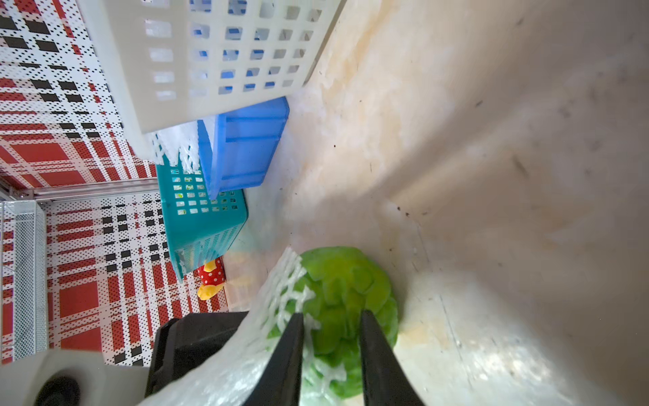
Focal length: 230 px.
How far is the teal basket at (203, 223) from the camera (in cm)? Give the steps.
Actual span ≈ 10.7 cm
Opposite edges: (163, 219), (245, 206)
Span in the image = sqrt((245 - 163)^2 + (219 - 206)^2) = 83 px
Distance from the camera = focal length * actual span / span in the image = 230 * 10.7 / 83 = 29.7 cm
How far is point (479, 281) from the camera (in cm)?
9.1
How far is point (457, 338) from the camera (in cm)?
10.2
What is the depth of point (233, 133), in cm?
18.8
